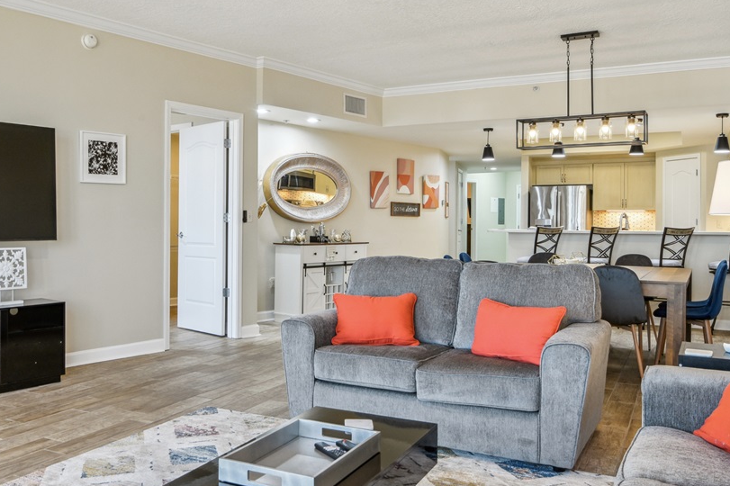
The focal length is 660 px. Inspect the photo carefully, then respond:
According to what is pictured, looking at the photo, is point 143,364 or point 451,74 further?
point 451,74

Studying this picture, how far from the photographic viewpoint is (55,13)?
476cm

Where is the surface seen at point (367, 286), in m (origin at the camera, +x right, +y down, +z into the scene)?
(0.01, 0.26, 4.03)

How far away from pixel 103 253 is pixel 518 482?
3.68 m

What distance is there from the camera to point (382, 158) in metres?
9.53

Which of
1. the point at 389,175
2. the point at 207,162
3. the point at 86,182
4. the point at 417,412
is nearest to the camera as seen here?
the point at 417,412

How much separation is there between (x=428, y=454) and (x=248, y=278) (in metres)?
4.41

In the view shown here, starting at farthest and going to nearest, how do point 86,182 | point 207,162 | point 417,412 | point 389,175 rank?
point 389,175 > point 207,162 > point 86,182 > point 417,412

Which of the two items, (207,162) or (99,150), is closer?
(99,150)

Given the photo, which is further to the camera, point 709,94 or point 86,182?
point 709,94

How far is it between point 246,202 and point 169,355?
1.68 meters

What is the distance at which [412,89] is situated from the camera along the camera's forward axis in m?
7.96

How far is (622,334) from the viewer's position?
698cm

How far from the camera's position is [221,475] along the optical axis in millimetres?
1823

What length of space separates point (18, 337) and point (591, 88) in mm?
5677

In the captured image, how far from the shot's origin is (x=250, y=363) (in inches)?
208

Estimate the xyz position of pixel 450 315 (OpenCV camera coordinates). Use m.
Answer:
(0.48, 0.41, 3.82)

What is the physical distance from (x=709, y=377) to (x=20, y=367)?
13.0ft

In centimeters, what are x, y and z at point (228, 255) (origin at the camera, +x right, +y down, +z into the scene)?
(-133, 12, 633)

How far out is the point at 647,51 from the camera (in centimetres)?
631

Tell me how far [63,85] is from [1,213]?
1153 mm

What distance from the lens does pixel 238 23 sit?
17.5 feet

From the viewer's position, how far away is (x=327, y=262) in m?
7.81
